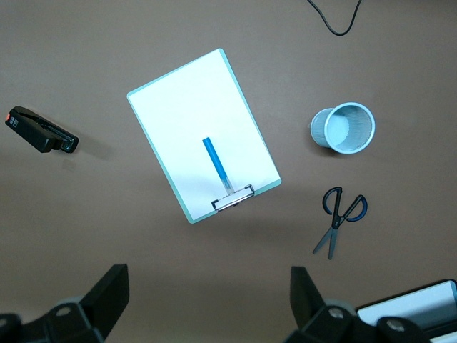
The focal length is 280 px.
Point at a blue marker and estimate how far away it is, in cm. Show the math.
Position in the image: (207, 141)
Edges: (205, 139), (231, 193)
Span in the image = sqrt((231 - 205)**2 + (193 - 139)**2) = 60 px
Real span ~ 12.8 cm
Depth = focal length * real span / span in the image = 280 * 12.8 / 60 = 59.7 cm
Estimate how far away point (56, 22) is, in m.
0.56
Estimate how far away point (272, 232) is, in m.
0.61
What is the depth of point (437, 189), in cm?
59.1
